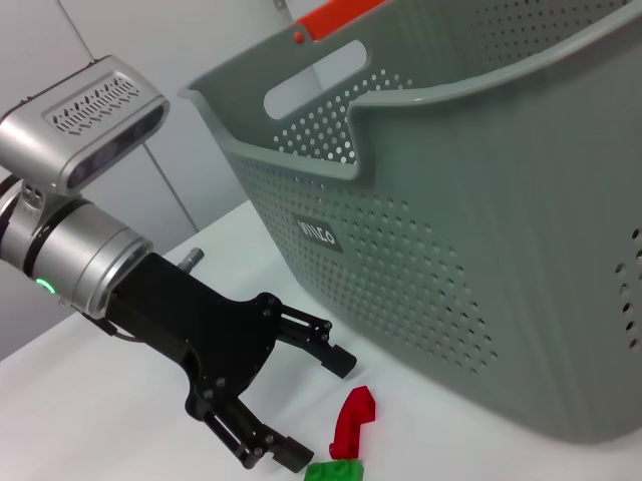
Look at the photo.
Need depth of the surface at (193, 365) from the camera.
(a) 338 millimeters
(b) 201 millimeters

a

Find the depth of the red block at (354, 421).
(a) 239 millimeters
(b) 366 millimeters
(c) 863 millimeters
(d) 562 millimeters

b

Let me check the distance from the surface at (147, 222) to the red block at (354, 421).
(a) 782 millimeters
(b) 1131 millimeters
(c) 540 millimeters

c

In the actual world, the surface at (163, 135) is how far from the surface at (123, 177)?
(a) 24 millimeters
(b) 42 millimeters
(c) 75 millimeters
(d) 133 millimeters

c

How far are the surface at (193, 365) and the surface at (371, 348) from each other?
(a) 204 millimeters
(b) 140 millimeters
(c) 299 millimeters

b

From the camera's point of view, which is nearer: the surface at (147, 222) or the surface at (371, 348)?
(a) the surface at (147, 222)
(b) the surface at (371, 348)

b

